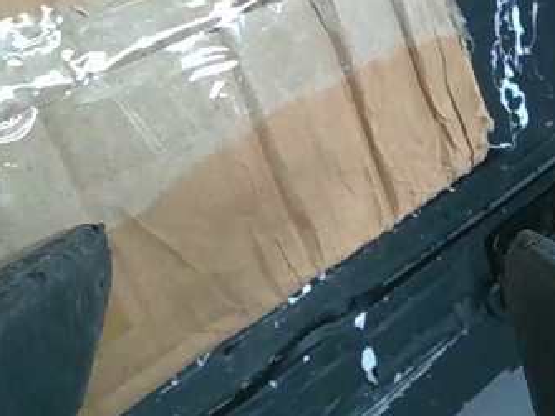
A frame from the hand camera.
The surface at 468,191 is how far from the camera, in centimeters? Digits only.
52.7
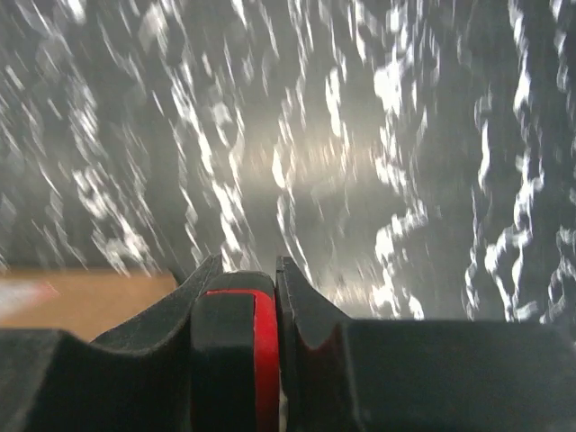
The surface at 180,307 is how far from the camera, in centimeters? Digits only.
9.3
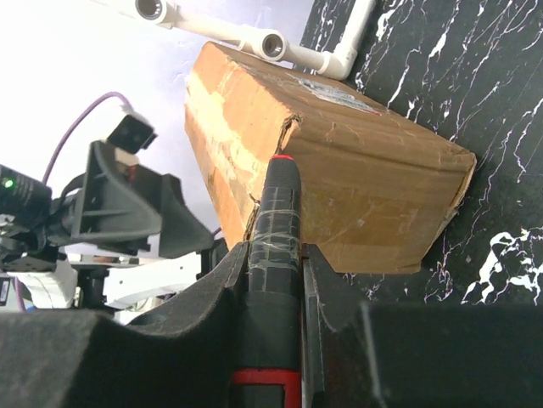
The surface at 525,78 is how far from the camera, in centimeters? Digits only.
30.6
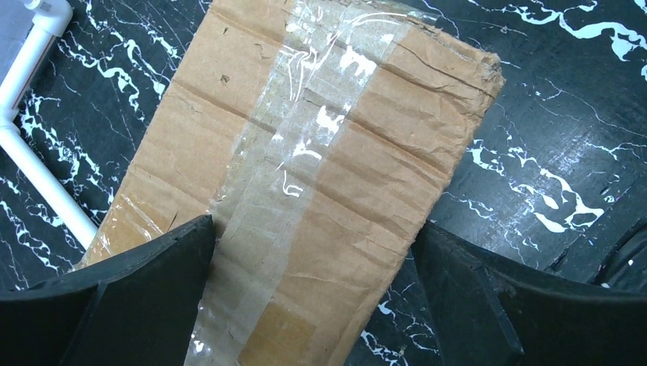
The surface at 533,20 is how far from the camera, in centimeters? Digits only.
29.1
